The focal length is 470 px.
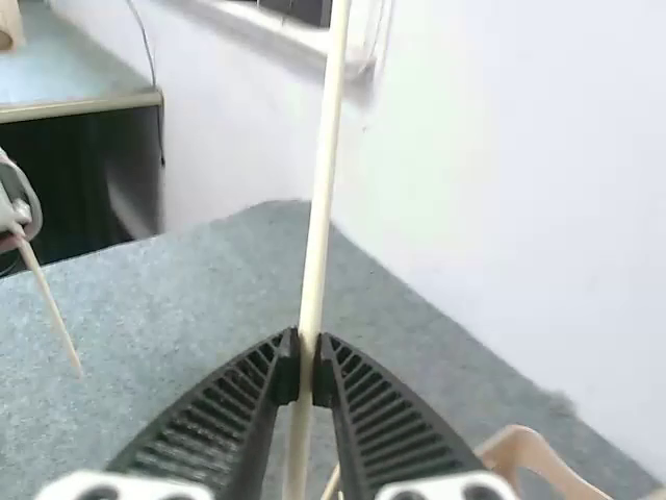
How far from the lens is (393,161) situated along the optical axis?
2.036 feet

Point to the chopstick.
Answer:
(323, 188)

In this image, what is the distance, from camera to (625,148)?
1.355 ft

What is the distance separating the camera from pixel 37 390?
46.2cm

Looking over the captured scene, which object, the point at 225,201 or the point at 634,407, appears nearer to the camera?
the point at 634,407

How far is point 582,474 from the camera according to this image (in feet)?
1.548

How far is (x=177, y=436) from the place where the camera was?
3.31 inches

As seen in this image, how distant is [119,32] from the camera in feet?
3.874

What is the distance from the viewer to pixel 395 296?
642 mm

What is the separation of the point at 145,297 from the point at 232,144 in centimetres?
42.9

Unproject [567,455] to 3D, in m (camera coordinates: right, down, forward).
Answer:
(0.232, 0.212, 0.487)

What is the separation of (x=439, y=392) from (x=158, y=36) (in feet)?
3.113

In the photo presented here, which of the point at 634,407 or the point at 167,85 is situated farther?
the point at 167,85

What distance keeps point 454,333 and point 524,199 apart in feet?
0.648

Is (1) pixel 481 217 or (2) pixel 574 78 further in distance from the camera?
(1) pixel 481 217

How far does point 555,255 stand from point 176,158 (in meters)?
0.926

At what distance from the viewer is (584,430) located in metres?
0.512

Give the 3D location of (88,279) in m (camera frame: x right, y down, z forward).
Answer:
(-0.319, 0.037, 0.591)
